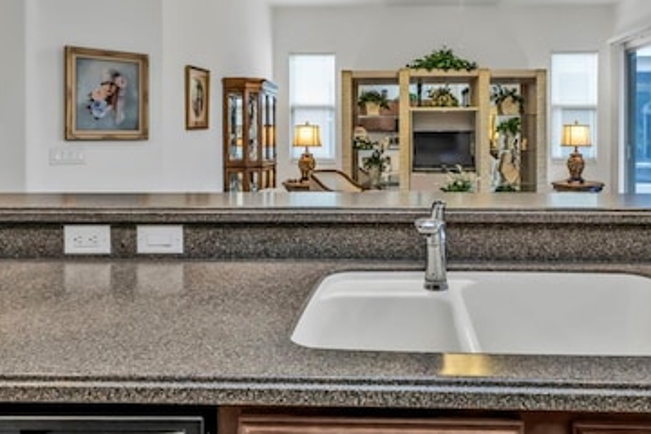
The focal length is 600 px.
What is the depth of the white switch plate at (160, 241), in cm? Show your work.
Edge pixels: (136, 239), (184, 239)
Physical size ≈ 13.2 cm
Apparent size = 184 - 136 = 48 px
Distance = focal length × physical size / apparent size = 600 × 13.2 / 48 = 165.0 cm
